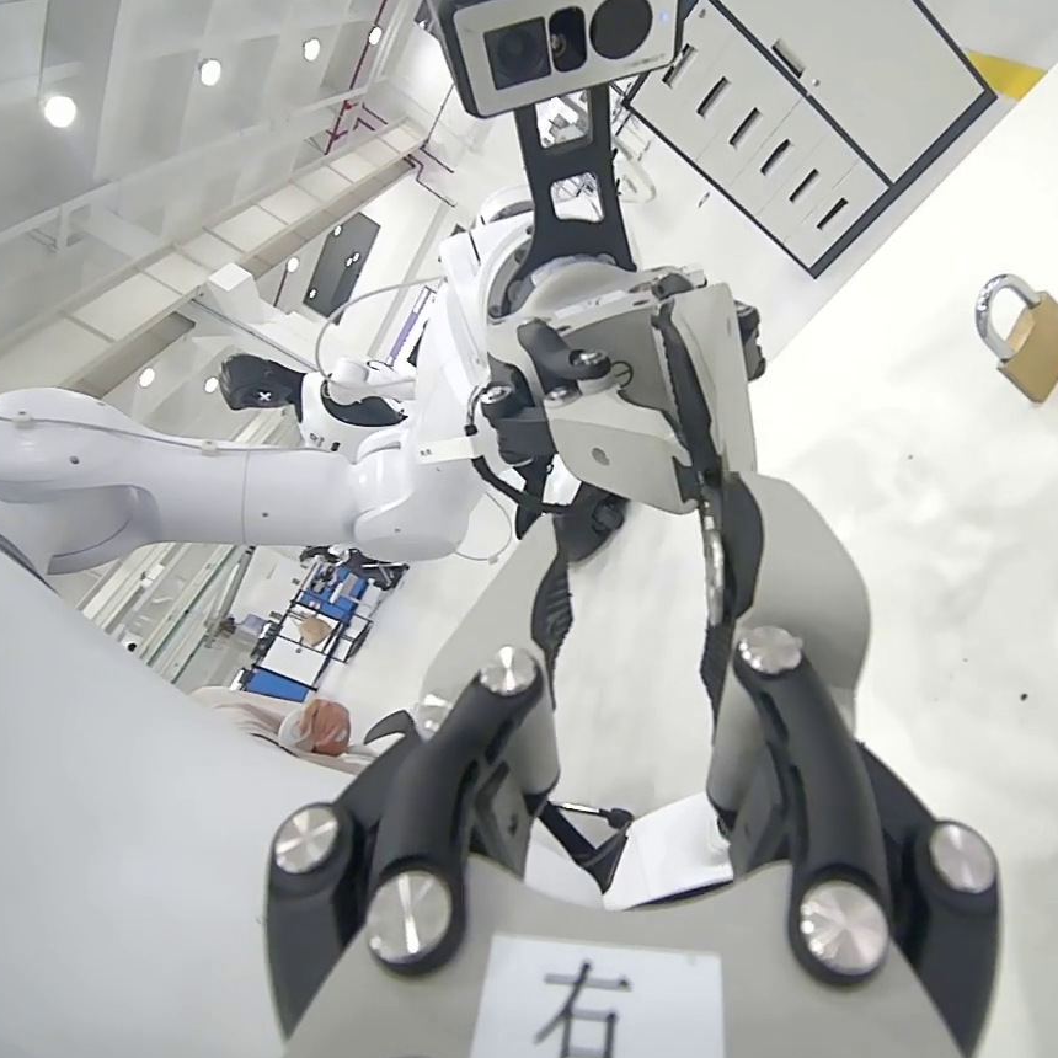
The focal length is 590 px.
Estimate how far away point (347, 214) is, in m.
5.237
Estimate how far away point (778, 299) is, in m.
2.283
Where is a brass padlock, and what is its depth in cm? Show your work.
Location: (1027, 338)
Edges: (998, 359), (1056, 300)
Size in pixels = sqrt((1056 - 998)^2 + (359 - 300)^2) = 83 px
Actual size: about 4.2 cm
Distance from the camera = focal length * actual size / size in pixels = 590 * 4.2 / 83 = 29.9 cm
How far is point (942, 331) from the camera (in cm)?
38.6
